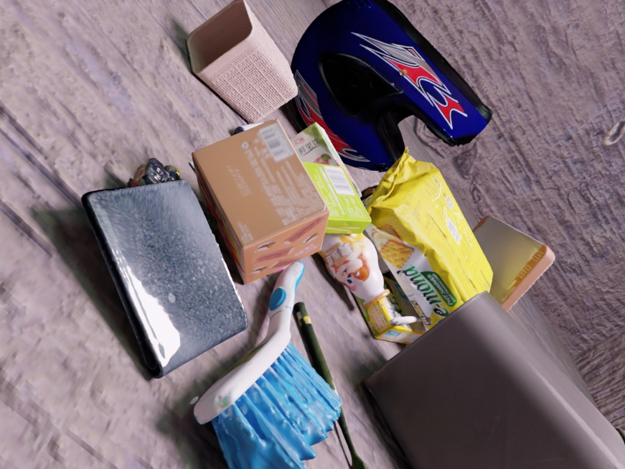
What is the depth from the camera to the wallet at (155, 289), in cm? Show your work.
Opposite edges: (105, 189), (176, 369)
Actual span across the view ≈ 12.8 cm
Apparent span = √((176 - 105)² + (369 - 189)²) = 193 px
Focal length ≈ 660 px
Depth = focal length × actual span / apparent span = 660 × 12.8 / 193 = 43.8 cm
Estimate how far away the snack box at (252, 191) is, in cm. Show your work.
Opposite edges: (230, 135), (290, 264)
Actual span across the view ≈ 12.0 cm
Apparent span = √((290 - 230)² + (264 - 135)²) = 142 px
Depth = focal length × actual span / apparent span = 660 × 12.0 / 142 = 55.8 cm
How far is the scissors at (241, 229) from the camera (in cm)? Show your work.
Opposite edges: (193, 152), (254, 280)
Actual span across the view ≈ 13.3 cm
Apparent span = √((254 - 193)² + (280 - 152)²) = 142 px
Depth = focal length × actual span / apparent span = 660 × 13.3 / 142 = 61.8 cm
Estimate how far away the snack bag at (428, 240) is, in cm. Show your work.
Opposite edges: (385, 173), (465, 302)
Actual span across the view ≈ 20.1 cm
Apparent span = √((465 - 385)² + (302 - 173)²) = 152 px
Depth = focal length × actual span / apparent span = 660 × 20.1 / 152 = 87.3 cm
